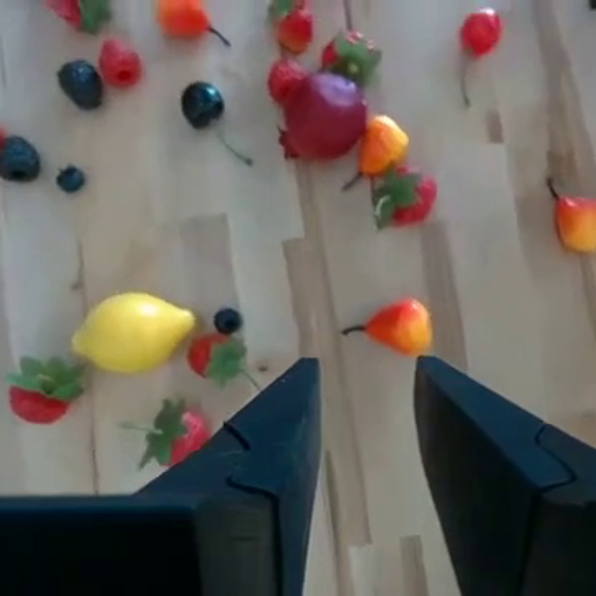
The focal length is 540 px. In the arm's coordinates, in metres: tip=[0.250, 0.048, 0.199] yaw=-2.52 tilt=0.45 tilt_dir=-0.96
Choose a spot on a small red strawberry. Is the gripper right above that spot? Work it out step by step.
Small red strawberry: pixel (45, 389)
Where the gripper would land: (343, 358)
Offset right in the image ~ -0.158 m
Offset up in the image ~ -0.017 m
Image right, in the arm's axes = (cos(yaw), sin(yaw)) = (cos(-2.52), sin(-2.52)) = (-0.813, -0.582)
Image up, in the arm's axes = (-sin(yaw), cos(yaw)) = (0.582, -0.813)
Move = offset right * image right + offset up * image up = -0.158 * (-0.813, -0.582) + (-0.017) * (0.582, -0.813) = (0.119, 0.106) m
New position = tip + move = (0.250, 0.048) + (0.119, 0.106) = (0.369, 0.154) m
Distance to move = sqrt(0.119**2 + 0.106**2) = 0.159 m
Lined up (within 0.02 m)? 0.159 >= 0.02, so no
